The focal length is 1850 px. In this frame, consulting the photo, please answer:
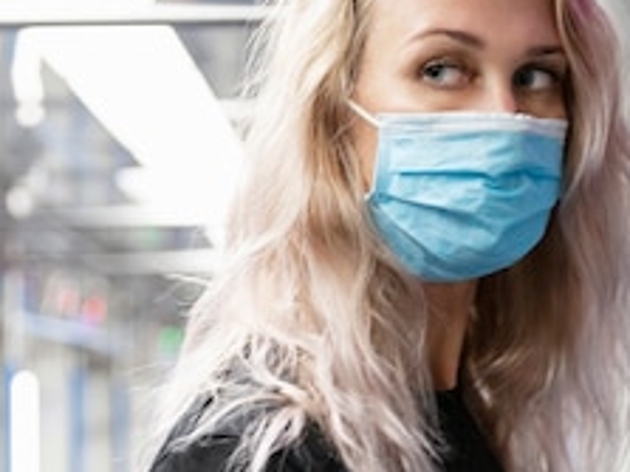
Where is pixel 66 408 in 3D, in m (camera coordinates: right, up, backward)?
(-1.44, -1.00, -10.71)

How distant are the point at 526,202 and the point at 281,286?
0.19 meters

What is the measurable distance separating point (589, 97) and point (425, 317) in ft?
0.68

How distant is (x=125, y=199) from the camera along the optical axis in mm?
7539

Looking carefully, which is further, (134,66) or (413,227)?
(134,66)

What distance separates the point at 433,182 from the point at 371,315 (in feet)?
0.37

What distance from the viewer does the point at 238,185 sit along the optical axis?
1406mm

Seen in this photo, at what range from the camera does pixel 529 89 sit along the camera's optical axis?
1.39 m

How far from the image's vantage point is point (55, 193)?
300 inches

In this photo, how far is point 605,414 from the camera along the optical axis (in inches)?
63.8

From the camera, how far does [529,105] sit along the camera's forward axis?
4.56ft

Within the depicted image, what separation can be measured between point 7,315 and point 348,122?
6118 mm

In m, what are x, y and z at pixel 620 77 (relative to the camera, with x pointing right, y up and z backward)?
(0.24, 0.12, -1.44)

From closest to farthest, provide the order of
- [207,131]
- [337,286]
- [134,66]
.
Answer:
[337,286] < [134,66] < [207,131]

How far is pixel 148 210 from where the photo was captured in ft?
22.9

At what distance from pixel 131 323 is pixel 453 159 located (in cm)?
1052

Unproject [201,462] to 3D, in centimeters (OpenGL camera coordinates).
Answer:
(-7, -15, -121)

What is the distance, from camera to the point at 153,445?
1.30 metres

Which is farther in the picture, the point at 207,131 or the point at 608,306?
the point at 207,131

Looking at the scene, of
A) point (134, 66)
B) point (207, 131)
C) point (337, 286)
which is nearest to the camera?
point (337, 286)

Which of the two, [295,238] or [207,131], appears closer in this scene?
[295,238]

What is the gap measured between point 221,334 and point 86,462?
10832 mm

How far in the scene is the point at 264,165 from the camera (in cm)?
139
